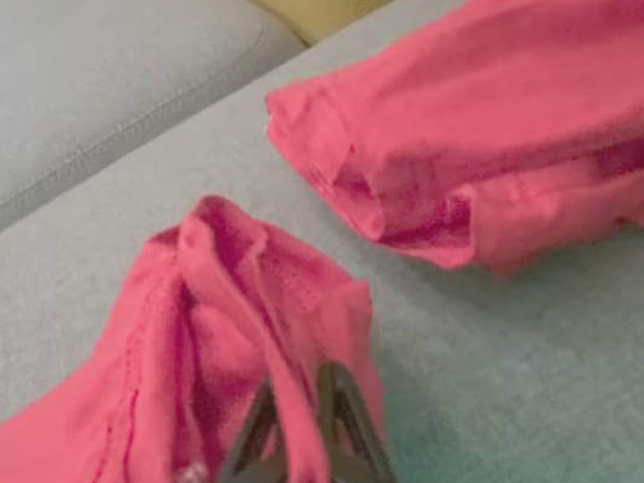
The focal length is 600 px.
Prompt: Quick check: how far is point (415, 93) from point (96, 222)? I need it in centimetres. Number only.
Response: 17.7

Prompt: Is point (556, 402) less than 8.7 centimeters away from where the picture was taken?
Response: No.

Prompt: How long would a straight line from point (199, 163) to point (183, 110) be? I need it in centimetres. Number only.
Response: 23.7

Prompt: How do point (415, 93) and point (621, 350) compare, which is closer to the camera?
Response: point (621, 350)

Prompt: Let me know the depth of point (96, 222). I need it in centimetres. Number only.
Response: 30.0

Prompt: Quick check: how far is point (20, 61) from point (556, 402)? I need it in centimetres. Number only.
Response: 71.9

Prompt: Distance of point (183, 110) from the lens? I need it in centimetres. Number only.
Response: 52.7

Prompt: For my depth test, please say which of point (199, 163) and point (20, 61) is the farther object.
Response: point (20, 61)

